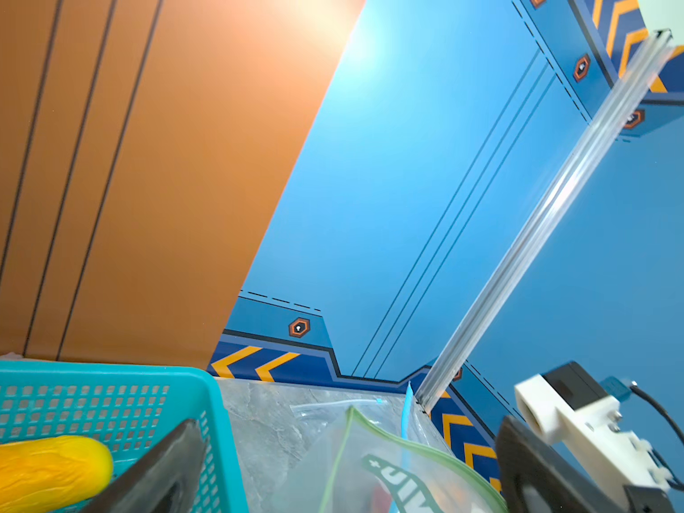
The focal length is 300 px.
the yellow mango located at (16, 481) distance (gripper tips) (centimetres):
35.1
